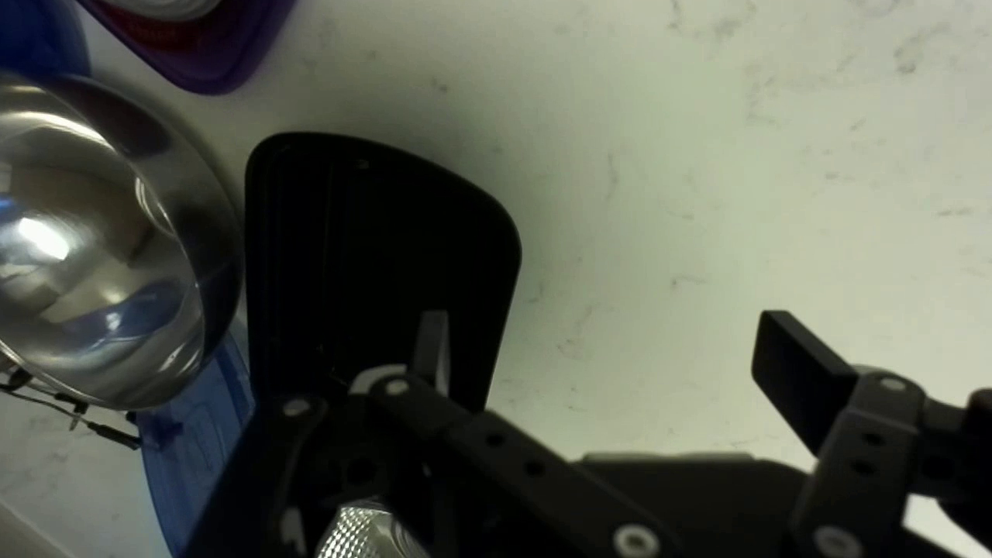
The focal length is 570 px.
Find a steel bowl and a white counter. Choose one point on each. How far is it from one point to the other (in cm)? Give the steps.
Steel bowl: pixel (109, 249), depth ~ 35.3 cm
White counter: pixel (658, 194), depth ~ 28.8 cm
Gap across the image ~ 32.3 cm
Depth gap = 35.3 - 28.8 = 6.5 cm
Total distance = sqrt(gap across the image**2 + depth gap**2) = sqrt(32.3**2 + 6.5**2) = 32.9 cm
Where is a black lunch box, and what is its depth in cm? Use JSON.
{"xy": [380, 249], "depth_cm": 34.7}
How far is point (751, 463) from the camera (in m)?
0.096
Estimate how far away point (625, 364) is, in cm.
33.7
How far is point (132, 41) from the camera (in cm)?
32.7
